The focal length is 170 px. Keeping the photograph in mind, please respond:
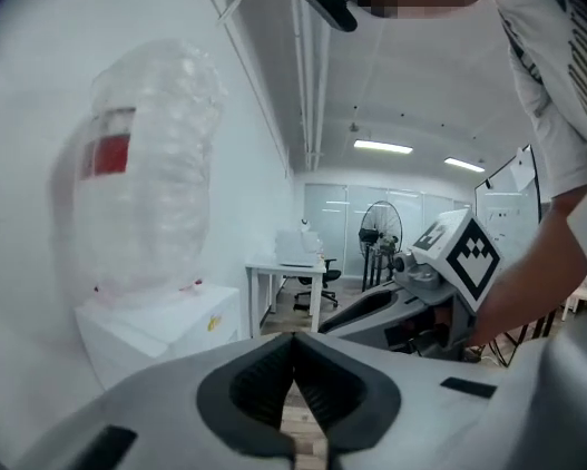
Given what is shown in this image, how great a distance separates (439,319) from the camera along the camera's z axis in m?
0.110

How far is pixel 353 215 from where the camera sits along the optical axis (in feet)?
12.413

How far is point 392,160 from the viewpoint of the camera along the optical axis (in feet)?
11.904

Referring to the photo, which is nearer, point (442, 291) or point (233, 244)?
point (442, 291)

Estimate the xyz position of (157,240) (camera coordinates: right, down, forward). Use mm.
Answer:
(-233, 4, 243)

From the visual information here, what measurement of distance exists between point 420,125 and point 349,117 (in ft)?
4.953

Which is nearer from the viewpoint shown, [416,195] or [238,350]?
[238,350]

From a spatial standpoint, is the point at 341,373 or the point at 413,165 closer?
the point at 341,373

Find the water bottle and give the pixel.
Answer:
(146,167)

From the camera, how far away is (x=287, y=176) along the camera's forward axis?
306.4 cm

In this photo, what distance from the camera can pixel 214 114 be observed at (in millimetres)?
291

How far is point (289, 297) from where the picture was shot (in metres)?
2.542

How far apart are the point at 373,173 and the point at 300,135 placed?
1.897m

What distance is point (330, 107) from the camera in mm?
2786

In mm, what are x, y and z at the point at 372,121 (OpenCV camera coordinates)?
(1595, -2335, 2973)

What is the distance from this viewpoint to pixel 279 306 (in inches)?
88.48

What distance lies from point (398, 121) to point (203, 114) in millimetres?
4013

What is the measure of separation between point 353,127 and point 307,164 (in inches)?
54.31
